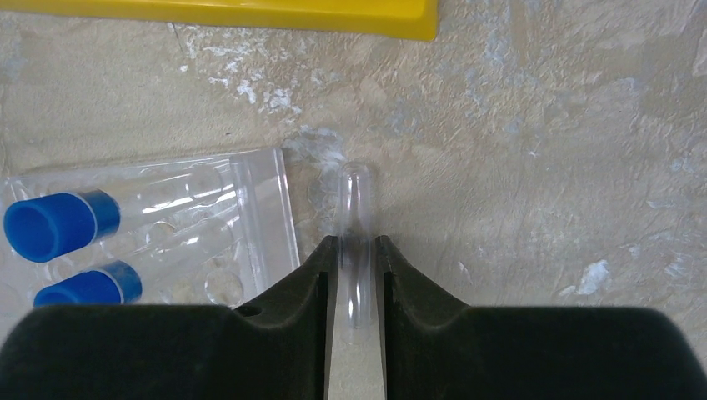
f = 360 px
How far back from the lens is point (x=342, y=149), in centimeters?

Approximately 14.5 centimeters

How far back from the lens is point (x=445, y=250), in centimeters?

Approximately 14.9 centimeters

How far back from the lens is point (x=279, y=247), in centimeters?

Approximately 15.7 centimeters

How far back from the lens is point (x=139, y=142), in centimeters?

Approximately 15.5 centimeters

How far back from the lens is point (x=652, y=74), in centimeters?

Approximately 12.5 centimeters

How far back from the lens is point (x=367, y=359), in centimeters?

Approximately 16.5 centimeters

